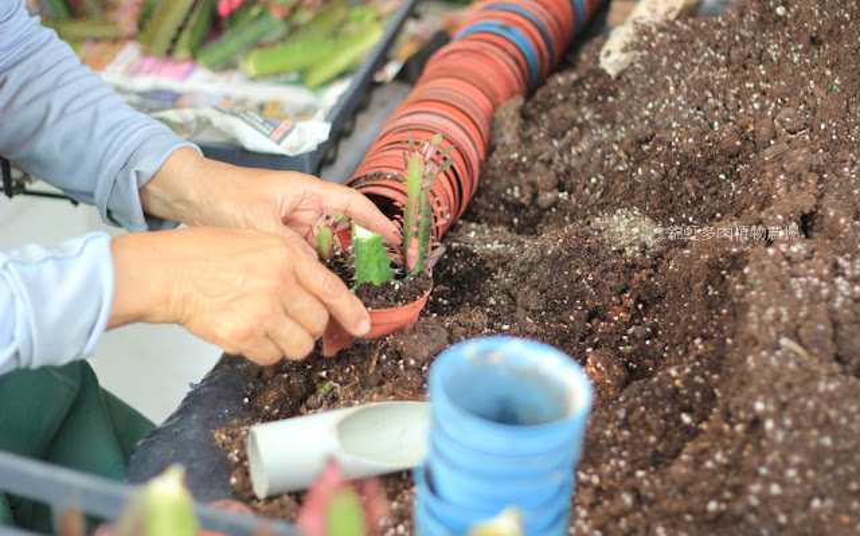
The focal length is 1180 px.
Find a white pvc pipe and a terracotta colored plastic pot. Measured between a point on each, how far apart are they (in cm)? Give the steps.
White pvc pipe: at (339, 442), depth ~ 78.3 cm
Terracotta colored plastic pot: at (376, 325), depth ~ 88.9 cm
Gap across the image ~ 7.5 cm
Depth gap = 88.9 - 78.3 = 10.6 cm
Total distance = sqrt(gap across the image**2 + depth gap**2) = sqrt(7.5**2 + 10.6**2) = 13.0 cm
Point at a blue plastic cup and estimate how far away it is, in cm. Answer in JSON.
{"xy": [509, 396], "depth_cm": 63.6}
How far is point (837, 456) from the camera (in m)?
0.68
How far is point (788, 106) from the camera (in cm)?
98.8
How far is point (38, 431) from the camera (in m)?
0.94
